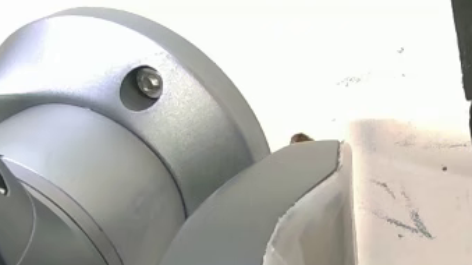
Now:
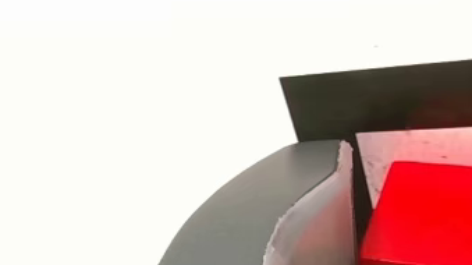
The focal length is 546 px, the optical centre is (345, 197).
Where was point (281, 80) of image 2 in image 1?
out of view
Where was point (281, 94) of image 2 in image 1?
out of view
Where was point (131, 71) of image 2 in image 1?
out of view
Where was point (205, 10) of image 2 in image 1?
out of view
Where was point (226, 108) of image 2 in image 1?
out of view
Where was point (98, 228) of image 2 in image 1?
out of view
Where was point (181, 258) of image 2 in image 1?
on the gripper
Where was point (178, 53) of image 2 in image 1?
out of view
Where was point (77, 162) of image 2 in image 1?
out of view
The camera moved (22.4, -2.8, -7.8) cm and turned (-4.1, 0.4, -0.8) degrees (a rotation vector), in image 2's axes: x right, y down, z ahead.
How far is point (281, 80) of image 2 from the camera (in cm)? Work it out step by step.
Same point in image 1: out of view, so can't triangulate
Estimated depth ≈ 14.7 cm
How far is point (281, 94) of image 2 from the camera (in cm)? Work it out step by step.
Same point in image 1: out of view, so can't triangulate
Estimated depth ≈ 15.0 cm
